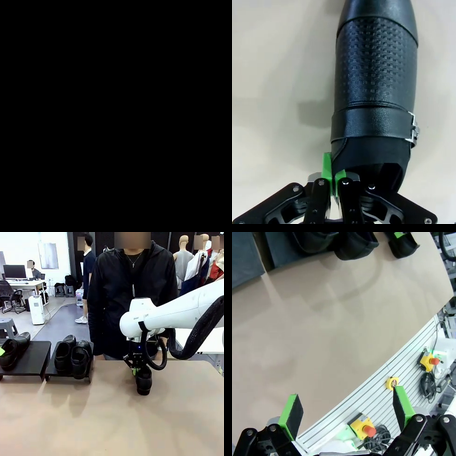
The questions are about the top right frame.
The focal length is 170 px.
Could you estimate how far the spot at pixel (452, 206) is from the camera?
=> Estimated at 336mm.
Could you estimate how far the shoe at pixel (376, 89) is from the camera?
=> Estimated at 118mm.
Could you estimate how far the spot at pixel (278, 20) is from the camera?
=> Estimated at 154mm.
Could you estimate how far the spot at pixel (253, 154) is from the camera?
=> Estimated at 224mm.
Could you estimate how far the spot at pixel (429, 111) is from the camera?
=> Estimated at 211mm.
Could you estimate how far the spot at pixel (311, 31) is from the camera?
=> Estimated at 163mm.
